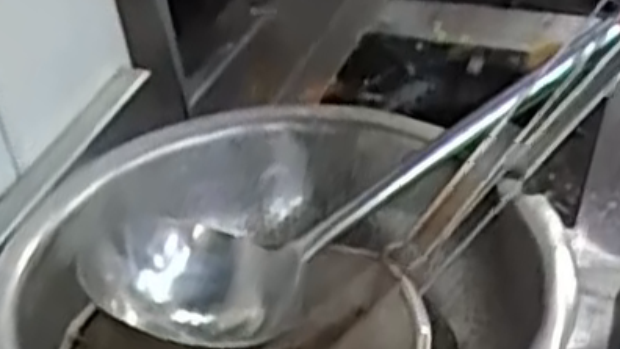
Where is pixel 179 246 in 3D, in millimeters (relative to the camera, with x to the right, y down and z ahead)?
(-87, 48, 727)

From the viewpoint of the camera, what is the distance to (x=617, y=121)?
113.0 centimetres

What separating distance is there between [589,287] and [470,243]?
0.490 ft

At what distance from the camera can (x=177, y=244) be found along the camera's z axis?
0.727 metres

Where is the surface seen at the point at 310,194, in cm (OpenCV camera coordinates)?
(0.1, 1.6, 82.2)

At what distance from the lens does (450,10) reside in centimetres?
134.1

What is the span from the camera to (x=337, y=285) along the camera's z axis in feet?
2.416

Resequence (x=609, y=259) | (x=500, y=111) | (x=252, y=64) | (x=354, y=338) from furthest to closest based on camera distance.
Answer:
(x=252, y=64)
(x=609, y=259)
(x=500, y=111)
(x=354, y=338)

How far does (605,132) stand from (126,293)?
0.624m

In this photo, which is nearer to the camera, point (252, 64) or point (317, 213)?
point (317, 213)

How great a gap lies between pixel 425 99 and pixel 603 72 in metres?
0.517

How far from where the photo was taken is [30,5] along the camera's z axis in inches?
30.49

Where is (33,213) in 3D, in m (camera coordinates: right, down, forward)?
(-0.180, 0.025, 0.720)

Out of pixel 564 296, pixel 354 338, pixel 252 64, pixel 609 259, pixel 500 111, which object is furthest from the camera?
pixel 252 64

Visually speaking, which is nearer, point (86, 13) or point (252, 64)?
point (86, 13)

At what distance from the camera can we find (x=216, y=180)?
0.820 meters

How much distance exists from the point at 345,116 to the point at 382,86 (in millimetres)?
363

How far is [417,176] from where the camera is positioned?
757 mm

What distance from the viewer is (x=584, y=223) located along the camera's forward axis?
972mm

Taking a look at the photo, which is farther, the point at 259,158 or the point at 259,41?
the point at 259,41

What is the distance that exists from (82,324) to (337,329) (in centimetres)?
16.8

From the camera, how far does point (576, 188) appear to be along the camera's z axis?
40.90 inches

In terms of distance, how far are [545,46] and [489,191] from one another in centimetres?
61.1
